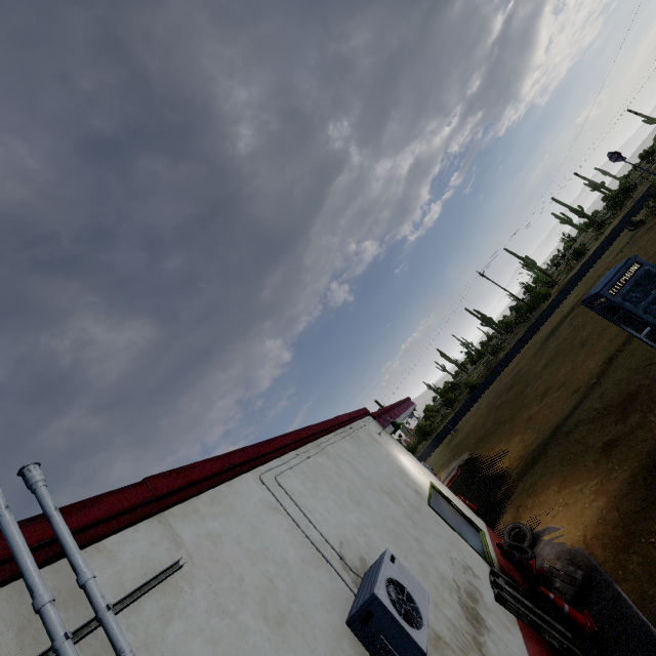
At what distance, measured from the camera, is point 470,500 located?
1346cm

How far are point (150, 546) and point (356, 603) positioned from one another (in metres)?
1.85

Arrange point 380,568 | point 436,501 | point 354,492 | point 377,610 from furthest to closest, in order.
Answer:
point 436,501 → point 354,492 → point 380,568 → point 377,610

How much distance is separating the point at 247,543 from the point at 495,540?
7.77 meters

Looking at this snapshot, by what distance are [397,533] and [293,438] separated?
2.05 m

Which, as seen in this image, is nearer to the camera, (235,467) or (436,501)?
(235,467)

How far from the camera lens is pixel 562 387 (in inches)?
550

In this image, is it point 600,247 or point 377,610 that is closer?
point 377,610

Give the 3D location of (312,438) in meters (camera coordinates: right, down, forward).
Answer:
(-0.26, 1.82, 5.43)

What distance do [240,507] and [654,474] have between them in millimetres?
7656

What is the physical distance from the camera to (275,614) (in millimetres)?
2424

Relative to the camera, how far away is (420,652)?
8.30ft

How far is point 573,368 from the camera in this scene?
14.5 meters

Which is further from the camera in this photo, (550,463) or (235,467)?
(550,463)

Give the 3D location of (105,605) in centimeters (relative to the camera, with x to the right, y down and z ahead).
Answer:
(-114, 142, 168)

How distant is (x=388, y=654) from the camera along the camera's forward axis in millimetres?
2588

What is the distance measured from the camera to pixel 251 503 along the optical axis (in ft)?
10.6

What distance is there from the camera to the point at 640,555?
517 cm

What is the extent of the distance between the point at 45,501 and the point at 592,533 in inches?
339

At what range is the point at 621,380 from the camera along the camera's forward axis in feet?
32.5

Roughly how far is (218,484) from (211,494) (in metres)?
0.12

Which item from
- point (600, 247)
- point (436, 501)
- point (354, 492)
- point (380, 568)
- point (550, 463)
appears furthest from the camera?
point (600, 247)

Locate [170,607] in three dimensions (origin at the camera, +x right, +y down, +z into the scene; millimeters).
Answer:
(-958, 1700, 1996)
